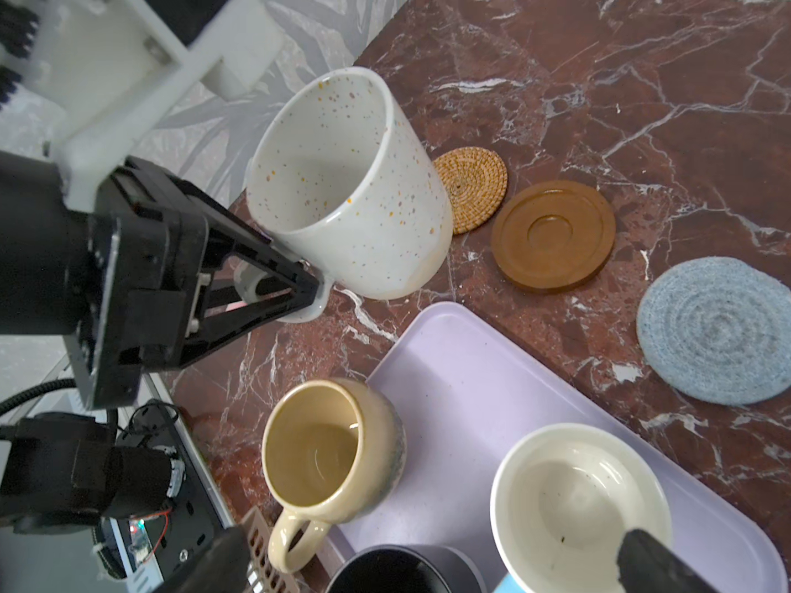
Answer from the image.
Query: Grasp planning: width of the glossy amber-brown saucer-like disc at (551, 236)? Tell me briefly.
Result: Just about 4.3 inches.
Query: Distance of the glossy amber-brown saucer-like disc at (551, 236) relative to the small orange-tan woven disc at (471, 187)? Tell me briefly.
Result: Best guess: 4.2 inches.
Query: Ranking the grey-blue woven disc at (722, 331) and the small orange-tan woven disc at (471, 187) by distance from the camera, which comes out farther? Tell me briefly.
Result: The small orange-tan woven disc, I'd say.
